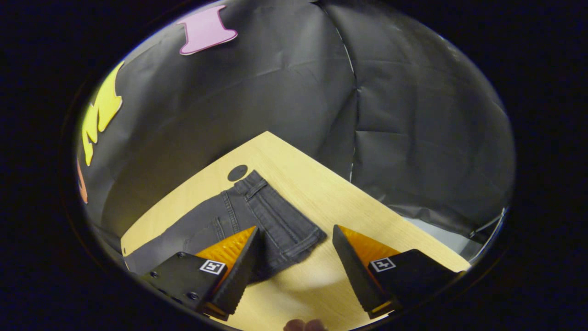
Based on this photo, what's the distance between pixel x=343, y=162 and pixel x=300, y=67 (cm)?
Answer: Straight line: 57.0cm.
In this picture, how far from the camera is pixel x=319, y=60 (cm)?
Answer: Estimated at 40.8cm.
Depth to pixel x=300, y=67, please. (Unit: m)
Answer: About 0.398m.
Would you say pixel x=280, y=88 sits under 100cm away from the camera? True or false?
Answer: True
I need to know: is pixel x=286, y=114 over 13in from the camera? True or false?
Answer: True
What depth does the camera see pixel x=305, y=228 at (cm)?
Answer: It's 16.8cm away.
